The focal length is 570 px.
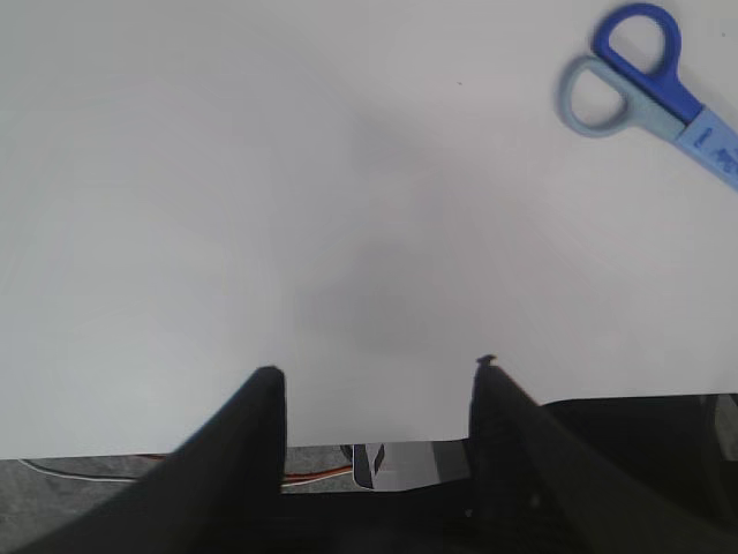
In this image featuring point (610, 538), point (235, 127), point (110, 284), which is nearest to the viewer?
point (610, 538)

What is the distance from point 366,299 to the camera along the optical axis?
26.8 cm

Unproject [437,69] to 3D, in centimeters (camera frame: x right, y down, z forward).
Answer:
(2.7, -7.4, 22.6)

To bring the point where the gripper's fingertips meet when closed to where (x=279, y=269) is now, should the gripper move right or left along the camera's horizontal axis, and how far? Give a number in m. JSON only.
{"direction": "left", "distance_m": 0.044}

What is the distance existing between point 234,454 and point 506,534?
48 millimetres

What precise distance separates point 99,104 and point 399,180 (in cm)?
12.5

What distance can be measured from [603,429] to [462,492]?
86 millimetres

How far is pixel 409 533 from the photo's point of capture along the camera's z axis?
29.4 centimetres

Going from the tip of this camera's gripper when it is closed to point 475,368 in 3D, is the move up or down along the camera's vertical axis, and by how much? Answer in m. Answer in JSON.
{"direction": "down", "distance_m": 0.024}

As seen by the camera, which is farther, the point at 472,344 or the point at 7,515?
the point at 7,515

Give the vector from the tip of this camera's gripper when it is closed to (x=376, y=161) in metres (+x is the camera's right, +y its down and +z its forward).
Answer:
(0.001, -0.073, 0.120)

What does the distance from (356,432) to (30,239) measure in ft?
0.594

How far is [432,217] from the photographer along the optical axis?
0.252m

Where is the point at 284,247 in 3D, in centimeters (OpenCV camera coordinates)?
(-3.9, -0.5, 25.6)

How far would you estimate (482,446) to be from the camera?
0.110m

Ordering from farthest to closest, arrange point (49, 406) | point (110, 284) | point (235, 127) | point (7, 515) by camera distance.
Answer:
1. point (7, 515)
2. point (49, 406)
3. point (110, 284)
4. point (235, 127)

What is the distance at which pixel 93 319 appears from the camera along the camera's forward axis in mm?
269

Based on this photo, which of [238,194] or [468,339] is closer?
[238,194]

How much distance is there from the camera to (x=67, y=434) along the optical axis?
29.7 centimetres

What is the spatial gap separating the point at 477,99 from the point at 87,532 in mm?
206

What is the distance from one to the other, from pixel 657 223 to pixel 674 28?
0.082 metres

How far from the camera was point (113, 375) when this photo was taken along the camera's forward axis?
0.927ft

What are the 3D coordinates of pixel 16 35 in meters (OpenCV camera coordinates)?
(-0.134, -0.084, 0.217)

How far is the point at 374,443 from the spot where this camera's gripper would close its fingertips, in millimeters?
196

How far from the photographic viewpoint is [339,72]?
8.86 inches

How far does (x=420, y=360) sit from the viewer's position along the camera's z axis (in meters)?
0.284
